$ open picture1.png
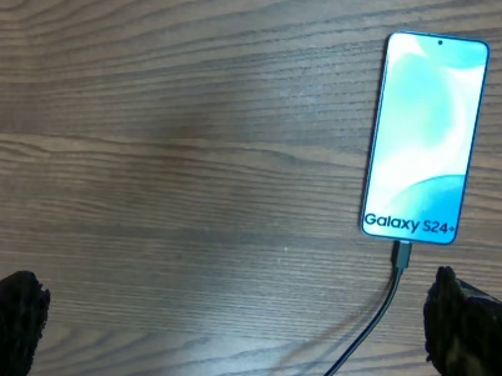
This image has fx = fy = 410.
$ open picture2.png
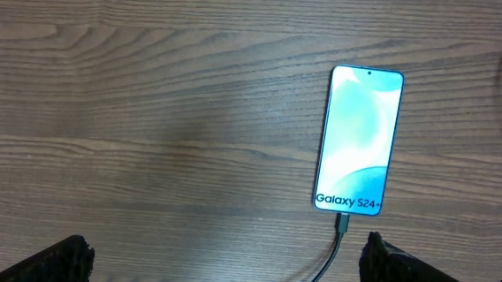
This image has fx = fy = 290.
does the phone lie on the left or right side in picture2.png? Right.
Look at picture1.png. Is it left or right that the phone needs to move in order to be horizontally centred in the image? Left.
